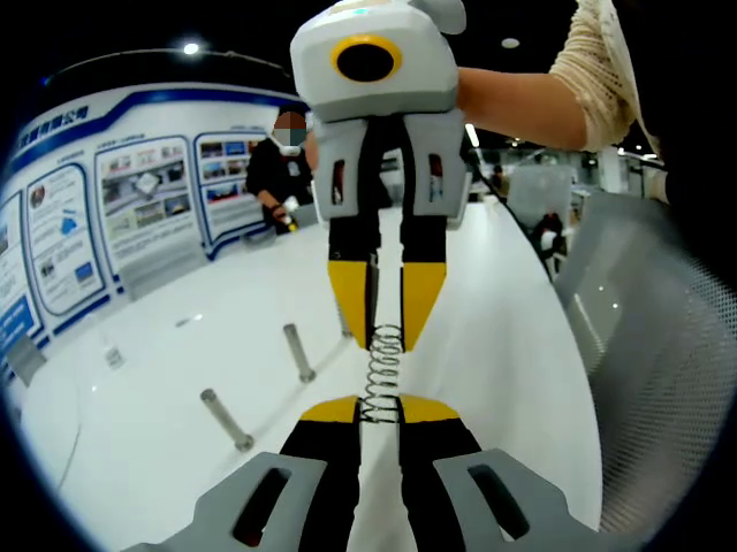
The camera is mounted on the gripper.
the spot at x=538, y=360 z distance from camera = 7.0 in
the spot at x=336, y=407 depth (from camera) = 3.4 in
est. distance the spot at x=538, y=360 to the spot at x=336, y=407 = 7.5 in
